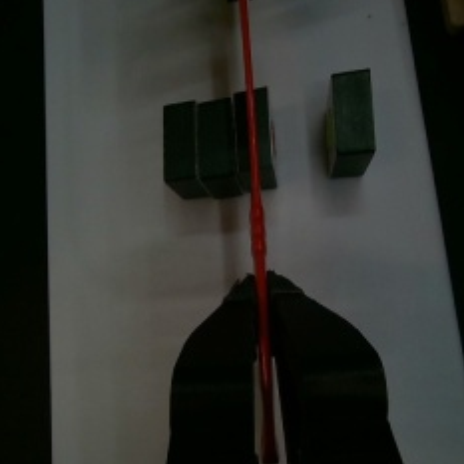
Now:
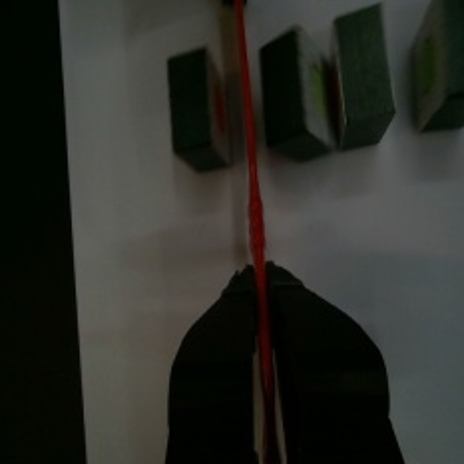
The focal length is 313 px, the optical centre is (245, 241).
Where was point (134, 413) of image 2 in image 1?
[110, 406]
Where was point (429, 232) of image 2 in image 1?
[356, 255]
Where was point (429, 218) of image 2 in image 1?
[356, 244]
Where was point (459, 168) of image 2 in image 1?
[379, 206]
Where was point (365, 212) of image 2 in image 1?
[307, 238]
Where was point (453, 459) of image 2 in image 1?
hidden
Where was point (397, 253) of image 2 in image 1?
[332, 272]
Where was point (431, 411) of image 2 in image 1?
hidden
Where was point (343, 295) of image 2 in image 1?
hidden
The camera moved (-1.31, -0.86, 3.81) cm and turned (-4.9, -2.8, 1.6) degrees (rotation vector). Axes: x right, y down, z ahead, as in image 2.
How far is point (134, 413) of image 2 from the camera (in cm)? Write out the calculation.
In image 1: (110, 406)
Lens distortion: small, but non-square pixels can throw off triangulation
Estimated depth ≈ 19.3 cm
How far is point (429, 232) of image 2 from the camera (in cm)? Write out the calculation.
In image 1: (356, 255)
Lens distortion: small
Corrected for the turn = (356, 255) rotated by (4.9, 2.8, -1.6) degrees = (374, 225)
Shift in x = 374 - 429 = -55 px
Pixels from centre = 374 - 245 = 129 px
Depth = (focal length · move right - pixels from centre · move ahead) / shift = (313 · (-1.31) - 129 · 3.81) / (-55) = (-410.03 - 491.49) / (-55) = -901.52 / (-55) = 16.4 cm
